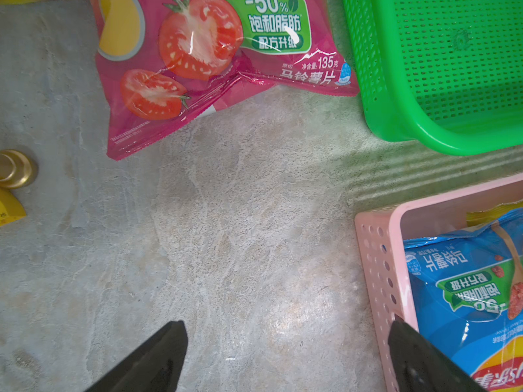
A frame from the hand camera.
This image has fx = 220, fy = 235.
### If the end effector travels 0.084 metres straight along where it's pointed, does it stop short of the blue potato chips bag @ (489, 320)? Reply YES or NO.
NO

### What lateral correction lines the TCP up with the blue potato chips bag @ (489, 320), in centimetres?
right by 16.9 centimetres

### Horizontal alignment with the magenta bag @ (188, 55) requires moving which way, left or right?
left

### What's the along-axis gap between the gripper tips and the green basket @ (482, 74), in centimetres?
roughly 26.9 centimetres

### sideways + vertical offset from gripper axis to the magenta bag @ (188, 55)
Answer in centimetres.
left by 6.4 centimetres / up by 10.3 centimetres

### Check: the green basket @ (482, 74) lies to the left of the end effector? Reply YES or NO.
NO

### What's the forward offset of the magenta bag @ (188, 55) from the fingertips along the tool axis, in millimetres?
roughly 102 millimetres

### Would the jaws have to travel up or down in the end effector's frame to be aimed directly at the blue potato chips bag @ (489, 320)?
down

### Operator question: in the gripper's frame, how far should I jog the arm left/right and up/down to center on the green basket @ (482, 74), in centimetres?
right by 25.5 centimetres / up by 9.8 centimetres

